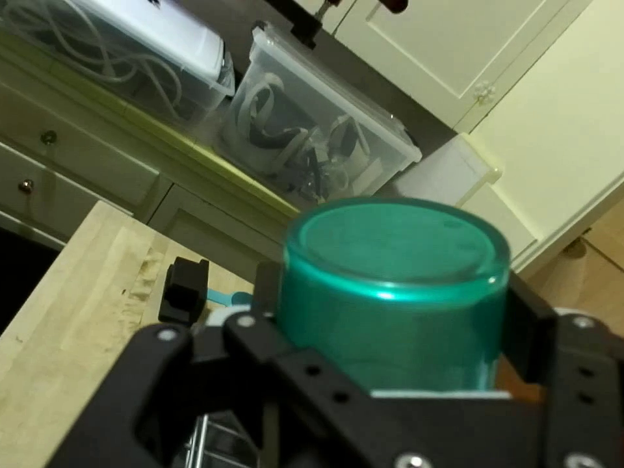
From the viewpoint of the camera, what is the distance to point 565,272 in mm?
1672

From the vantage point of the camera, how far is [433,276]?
125mm

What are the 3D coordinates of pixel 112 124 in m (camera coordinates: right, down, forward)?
(-0.422, -0.232, 0.994)

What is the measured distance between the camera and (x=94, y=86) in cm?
94.6

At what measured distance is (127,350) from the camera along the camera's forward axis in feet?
0.35

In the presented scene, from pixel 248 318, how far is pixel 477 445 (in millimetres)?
60

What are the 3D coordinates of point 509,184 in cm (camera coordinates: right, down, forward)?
(43.3, -10.9, 107.2)

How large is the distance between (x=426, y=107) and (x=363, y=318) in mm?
1241

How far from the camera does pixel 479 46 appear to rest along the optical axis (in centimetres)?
120.8

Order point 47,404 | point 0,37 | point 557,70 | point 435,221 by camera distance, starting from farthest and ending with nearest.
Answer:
1. point 557,70
2. point 0,37
3. point 47,404
4. point 435,221

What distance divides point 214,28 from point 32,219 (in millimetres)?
726

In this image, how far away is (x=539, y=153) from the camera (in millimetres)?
1041

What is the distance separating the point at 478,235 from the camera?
5.73 inches

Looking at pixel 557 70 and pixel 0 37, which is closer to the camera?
pixel 0 37

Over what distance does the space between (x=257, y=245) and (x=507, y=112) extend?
710 mm

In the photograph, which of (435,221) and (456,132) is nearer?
(435,221)

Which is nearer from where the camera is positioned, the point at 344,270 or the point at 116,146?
the point at 344,270

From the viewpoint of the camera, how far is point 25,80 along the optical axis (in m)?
0.94

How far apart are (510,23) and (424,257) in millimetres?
1258

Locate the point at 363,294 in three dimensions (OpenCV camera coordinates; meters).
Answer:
(0.013, 0.015, 0.120)

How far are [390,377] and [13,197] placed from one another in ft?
3.86

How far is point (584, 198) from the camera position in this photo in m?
0.88

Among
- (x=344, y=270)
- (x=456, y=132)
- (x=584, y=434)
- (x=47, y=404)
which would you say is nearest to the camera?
(x=584, y=434)
